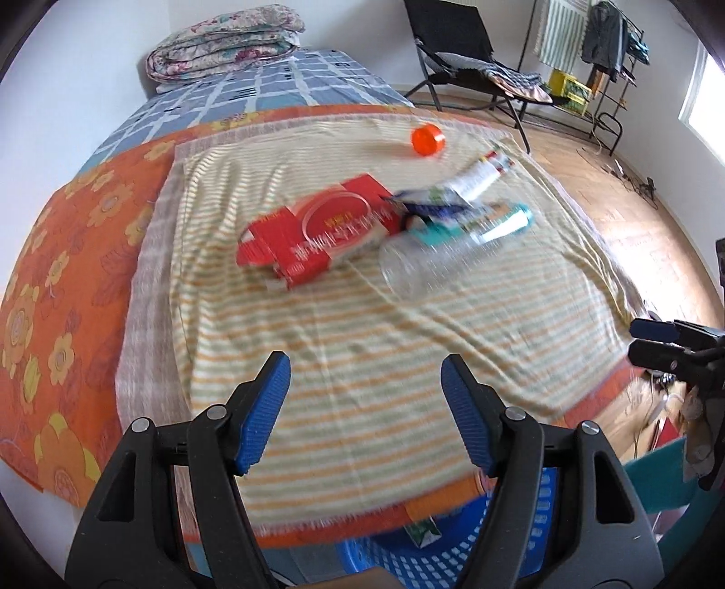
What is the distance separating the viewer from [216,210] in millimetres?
264

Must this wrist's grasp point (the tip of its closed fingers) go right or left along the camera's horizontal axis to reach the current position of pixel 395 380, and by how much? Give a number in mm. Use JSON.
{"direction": "right", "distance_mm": 23}

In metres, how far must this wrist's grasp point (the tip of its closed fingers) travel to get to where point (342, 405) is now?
0.067

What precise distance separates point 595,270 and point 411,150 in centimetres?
31.1

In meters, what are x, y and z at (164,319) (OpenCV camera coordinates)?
(-0.173, 0.029, 0.196)

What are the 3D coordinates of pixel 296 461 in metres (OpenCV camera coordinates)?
(-0.044, 0.115, 0.153)

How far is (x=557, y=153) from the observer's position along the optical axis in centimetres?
130.5

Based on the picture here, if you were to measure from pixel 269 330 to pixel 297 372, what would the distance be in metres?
0.039

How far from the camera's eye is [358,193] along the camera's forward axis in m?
0.259

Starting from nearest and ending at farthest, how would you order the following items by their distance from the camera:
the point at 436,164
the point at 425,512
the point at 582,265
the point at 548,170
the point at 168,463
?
the point at 168,463 → the point at 425,512 → the point at 582,265 → the point at 436,164 → the point at 548,170

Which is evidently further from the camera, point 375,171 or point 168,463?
point 375,171

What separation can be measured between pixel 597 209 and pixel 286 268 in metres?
1.520

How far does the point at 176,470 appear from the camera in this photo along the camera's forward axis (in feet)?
0.436

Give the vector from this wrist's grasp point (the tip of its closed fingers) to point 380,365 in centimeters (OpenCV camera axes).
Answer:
(1.2, 2.2, 6.4)

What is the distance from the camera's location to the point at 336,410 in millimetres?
175

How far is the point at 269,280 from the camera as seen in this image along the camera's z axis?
0.221 metres

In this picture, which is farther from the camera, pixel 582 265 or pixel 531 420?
pixel 582 265

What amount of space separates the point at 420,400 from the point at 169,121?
2.859ft

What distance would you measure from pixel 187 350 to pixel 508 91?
1.163m

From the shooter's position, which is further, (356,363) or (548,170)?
(548,170)

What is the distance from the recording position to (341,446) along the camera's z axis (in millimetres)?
162

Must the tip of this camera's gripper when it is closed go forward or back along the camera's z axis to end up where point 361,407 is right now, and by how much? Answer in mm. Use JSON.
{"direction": "forward", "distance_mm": 47}

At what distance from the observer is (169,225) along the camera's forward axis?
0.837ft

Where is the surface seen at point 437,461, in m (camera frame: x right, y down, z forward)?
(0.051, 0.122, 0.161)

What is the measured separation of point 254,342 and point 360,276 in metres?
0.101

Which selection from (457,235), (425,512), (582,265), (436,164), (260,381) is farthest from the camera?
(436,164)

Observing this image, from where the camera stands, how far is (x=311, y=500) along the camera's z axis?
0.455ft
